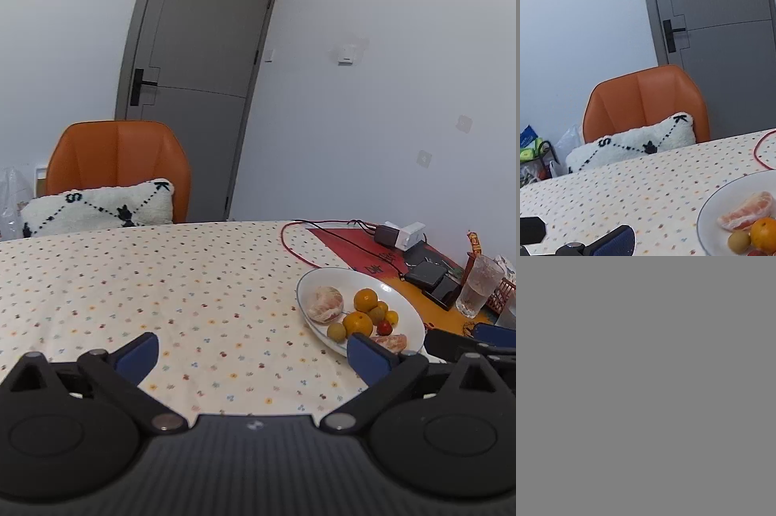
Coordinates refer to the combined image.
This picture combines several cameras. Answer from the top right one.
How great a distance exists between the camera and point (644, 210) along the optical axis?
44.1cm

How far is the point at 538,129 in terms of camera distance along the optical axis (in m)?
2.159

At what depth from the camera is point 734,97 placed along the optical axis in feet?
6.339

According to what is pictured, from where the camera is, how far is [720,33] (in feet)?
5.913

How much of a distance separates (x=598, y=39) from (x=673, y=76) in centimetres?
107.8

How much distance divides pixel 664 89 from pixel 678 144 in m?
0.237

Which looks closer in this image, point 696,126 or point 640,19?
point 696,126

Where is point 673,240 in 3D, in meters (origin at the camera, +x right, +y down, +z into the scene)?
(0.030, 0.151, 0.348)

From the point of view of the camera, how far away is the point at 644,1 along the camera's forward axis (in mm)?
1796

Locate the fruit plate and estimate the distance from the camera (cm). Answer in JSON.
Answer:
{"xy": [710, 210], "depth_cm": 33.5}

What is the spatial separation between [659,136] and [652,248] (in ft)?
2.110

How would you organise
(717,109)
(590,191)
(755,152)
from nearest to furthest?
1. (755,152)
2. (590,191)
3. (717,109)

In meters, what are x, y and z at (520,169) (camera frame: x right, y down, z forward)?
(-1.072, 0.300, 2.077)

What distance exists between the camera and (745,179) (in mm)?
372

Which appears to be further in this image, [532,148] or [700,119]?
[532,148]

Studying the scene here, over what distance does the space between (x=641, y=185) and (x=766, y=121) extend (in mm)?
1705

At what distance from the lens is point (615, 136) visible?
98.1cm

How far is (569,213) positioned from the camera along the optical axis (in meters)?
0.501
